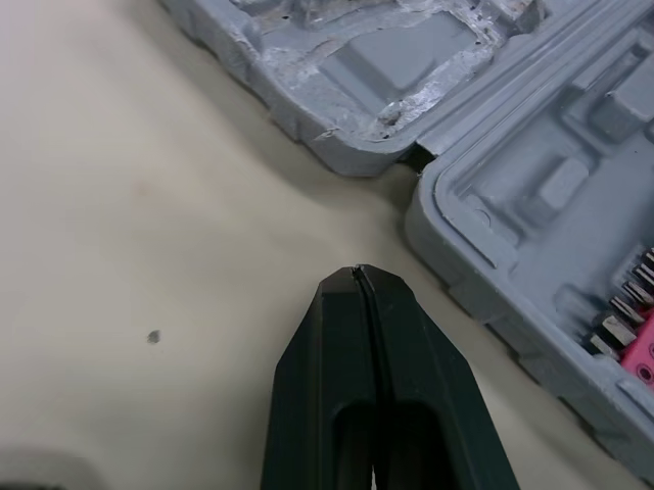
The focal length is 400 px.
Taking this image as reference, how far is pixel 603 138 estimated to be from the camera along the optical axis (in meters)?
0.14

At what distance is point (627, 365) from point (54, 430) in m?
0.14

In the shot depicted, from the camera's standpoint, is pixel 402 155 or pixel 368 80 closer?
pixel 402 155

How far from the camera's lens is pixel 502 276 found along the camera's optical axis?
3.91 inches

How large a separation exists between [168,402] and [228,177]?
0.06 m

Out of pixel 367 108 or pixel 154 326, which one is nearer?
pixel 154 326

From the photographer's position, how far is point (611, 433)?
0.10 meters

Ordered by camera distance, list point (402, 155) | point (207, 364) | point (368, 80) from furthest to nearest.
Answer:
point (368, 80)
point (402, 155)
point (207, 364)

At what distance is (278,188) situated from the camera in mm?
120

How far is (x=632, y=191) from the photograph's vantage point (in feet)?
0.44

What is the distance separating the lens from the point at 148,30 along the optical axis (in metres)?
0.14

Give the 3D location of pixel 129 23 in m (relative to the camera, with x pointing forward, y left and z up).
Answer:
(0.136, 0.066, 0.077)

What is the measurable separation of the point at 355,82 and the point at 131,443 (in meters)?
0.12

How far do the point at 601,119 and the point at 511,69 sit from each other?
4.1 cm

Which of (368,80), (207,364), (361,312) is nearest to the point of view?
(361,312)

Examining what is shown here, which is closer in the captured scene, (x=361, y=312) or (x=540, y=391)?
(x=361, y=312)

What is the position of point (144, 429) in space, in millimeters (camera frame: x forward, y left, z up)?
(89, 40, -41)

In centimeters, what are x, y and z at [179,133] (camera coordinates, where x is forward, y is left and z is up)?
(12.2, 4.4, 3.5)

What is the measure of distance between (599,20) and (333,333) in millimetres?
175

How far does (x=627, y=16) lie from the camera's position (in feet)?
0.54

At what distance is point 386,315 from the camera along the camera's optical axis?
0.07 metres

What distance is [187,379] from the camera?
0.10m

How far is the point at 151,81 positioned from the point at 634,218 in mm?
162
